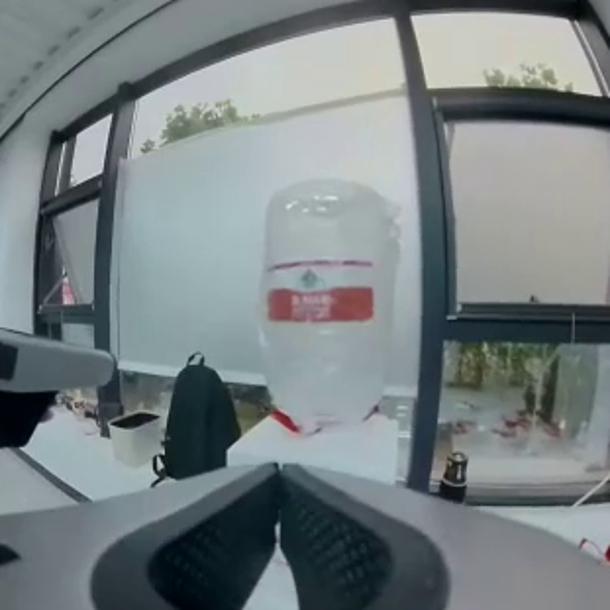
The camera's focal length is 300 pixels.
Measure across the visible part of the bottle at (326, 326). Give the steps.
Real size ≈ 43.3 cm
Edge pixels: (319, 429), (336, 181)
Size in pixels = √((336 - 319)² + (429 - 181)²) = 249 px
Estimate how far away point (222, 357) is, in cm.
134.2
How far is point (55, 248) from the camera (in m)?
1.91
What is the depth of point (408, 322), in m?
1.03
